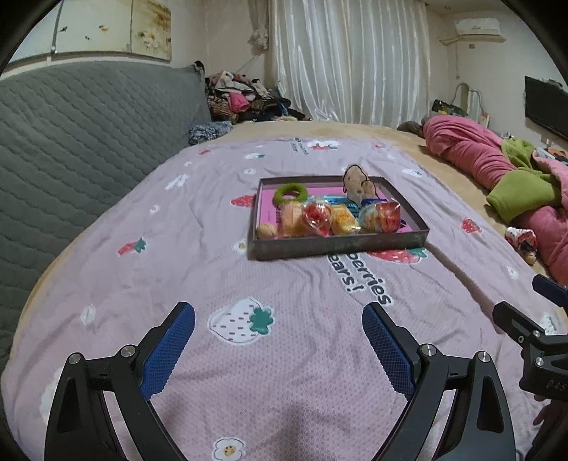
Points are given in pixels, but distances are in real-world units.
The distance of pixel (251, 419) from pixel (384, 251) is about 30.4cm.
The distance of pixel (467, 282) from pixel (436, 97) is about 346.3cm.
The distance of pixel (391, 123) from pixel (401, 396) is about 313.7cm.
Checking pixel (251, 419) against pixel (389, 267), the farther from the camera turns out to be pixel (389, 267).
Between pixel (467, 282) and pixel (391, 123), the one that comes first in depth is pixel (467, 282).
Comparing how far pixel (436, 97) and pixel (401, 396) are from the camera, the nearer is pixel (401, 396).
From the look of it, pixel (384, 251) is 33.1cm from the camera.
